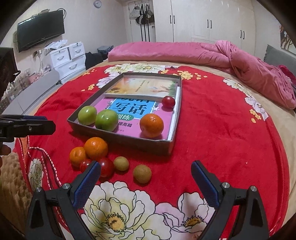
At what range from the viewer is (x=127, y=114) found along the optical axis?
0.830 ft

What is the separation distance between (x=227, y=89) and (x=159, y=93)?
0.822ft

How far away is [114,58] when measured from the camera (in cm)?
72.9

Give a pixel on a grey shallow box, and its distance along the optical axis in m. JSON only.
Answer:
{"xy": [118, 137], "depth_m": 0.175}

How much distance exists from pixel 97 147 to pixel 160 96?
19.1cm

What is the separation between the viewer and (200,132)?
201 millimetres

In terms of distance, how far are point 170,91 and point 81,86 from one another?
36.4cm

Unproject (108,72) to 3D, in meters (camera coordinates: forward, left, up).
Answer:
(0.481, 0.188, 0.277)

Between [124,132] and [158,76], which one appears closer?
[124,132]

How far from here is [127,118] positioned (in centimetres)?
24.2

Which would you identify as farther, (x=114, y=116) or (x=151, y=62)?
(x=151, y=62)

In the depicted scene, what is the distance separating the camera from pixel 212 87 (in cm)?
32.2

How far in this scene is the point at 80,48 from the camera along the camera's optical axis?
106.8 centimetres

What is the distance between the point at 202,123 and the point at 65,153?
290 mm

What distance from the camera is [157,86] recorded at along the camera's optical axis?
334 mm

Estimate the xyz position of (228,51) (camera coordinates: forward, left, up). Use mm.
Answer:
(478, -549, 529)

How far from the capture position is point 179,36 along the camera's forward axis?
1.79m

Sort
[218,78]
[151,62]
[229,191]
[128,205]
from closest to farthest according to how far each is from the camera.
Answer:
[229,191]
[128,205]
[218,78]
[151,62]

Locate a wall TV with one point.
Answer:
(40,29)
